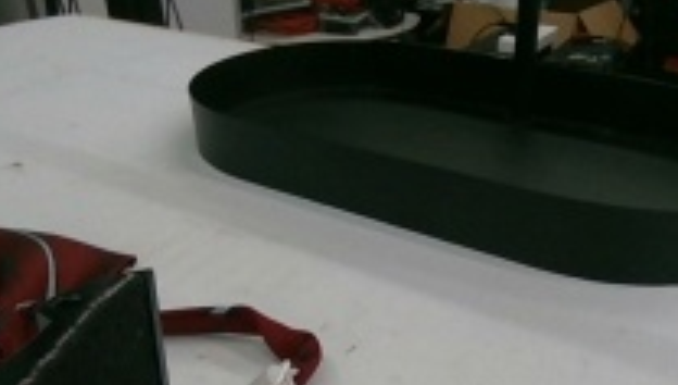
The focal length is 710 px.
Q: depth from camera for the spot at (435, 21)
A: That's 329.4 centimetres.
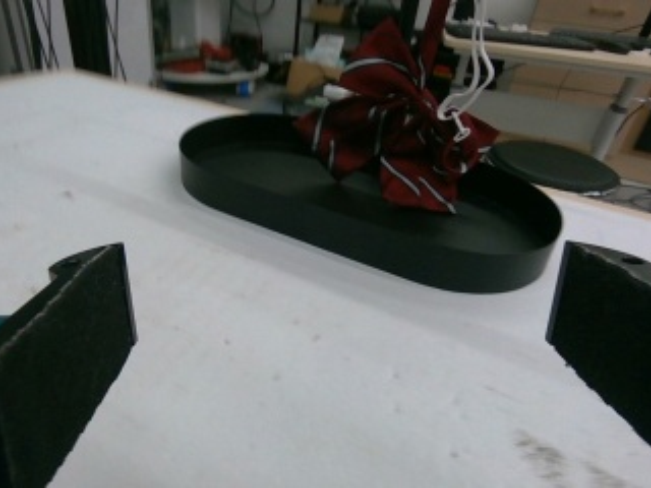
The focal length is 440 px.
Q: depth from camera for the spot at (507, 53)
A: That's 132.7 centimetres.
